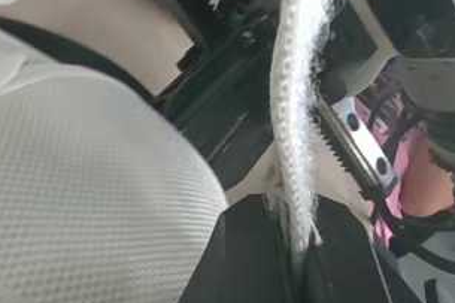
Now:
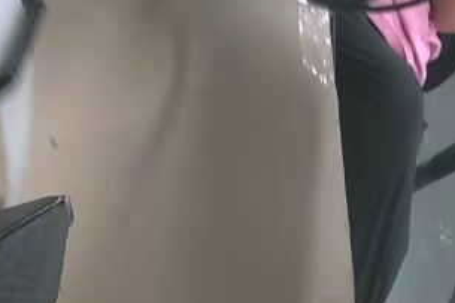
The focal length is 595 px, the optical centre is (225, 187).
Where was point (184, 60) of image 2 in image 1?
hidden
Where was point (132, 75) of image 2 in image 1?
out of view
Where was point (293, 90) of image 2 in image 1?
out of view
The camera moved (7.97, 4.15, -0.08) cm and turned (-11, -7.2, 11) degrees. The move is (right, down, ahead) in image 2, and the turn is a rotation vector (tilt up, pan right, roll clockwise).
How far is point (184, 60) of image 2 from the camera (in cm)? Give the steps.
Same point in image 1: hidden, so can't triangulate
Estimated depth ~ 26.8 cm
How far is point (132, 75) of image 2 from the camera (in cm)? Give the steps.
Same point in image 1: out of view, so can't triangulate
Estimated depth ~ 24.0 cm
